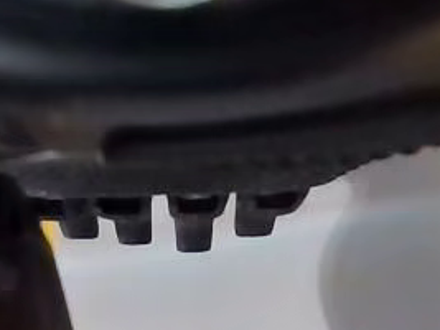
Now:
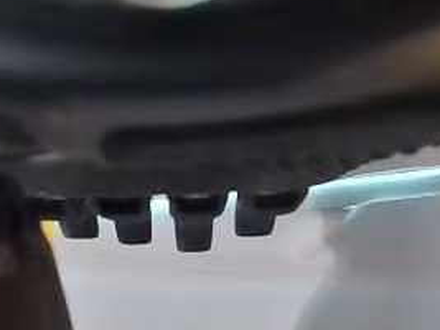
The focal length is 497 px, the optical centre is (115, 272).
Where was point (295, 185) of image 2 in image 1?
on the gripper
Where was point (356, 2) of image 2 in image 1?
on the gripper
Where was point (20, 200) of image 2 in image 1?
on the gripper
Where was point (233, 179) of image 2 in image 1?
on the gripper
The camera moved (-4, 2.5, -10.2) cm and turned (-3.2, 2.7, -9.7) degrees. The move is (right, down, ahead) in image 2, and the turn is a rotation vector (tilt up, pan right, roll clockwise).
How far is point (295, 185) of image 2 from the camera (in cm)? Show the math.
Match in image 1: it moves with the camera, so can't triangulate
Depth by eye ≈ 7.4 cm
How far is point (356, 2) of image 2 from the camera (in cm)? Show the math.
Match in image 1: it moves with the camera, so can't triangulate
Depth by eye ≈ 4.9 cm
